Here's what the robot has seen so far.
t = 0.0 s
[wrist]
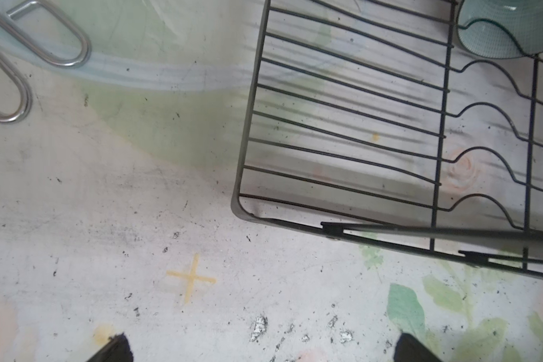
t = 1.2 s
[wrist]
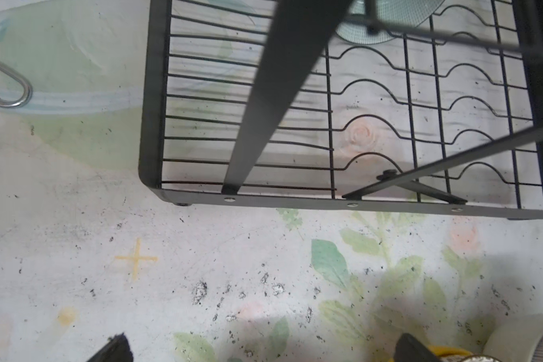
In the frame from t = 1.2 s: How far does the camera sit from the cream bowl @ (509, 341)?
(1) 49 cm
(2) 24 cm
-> 2
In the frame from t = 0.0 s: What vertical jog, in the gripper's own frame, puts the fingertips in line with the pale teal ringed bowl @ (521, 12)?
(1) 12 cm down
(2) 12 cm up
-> 2
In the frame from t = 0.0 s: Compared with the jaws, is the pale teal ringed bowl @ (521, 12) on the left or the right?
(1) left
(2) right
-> 2
